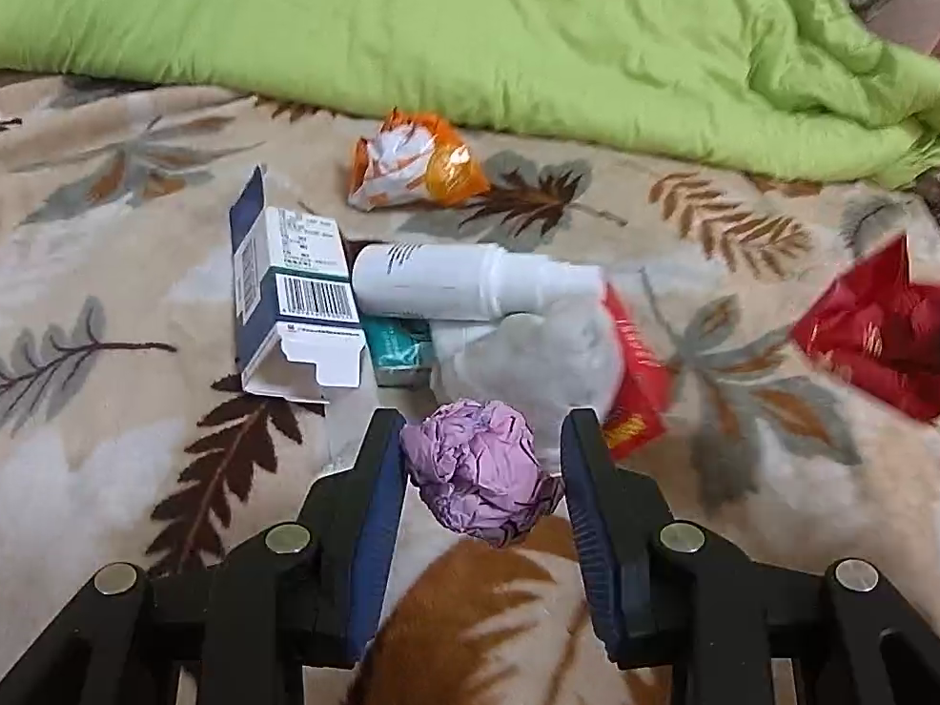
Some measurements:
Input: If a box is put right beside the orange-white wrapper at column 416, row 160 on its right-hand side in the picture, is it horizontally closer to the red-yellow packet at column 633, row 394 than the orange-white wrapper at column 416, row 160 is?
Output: yes
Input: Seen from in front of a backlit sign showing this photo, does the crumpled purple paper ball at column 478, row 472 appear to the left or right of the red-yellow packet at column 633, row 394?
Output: left
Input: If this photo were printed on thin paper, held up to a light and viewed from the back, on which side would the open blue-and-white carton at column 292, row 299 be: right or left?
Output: right
